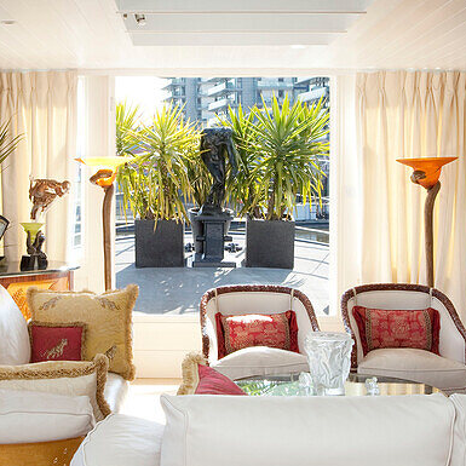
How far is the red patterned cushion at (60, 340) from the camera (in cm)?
468.8
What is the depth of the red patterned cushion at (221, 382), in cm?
329.3
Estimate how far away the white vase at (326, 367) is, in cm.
376.0
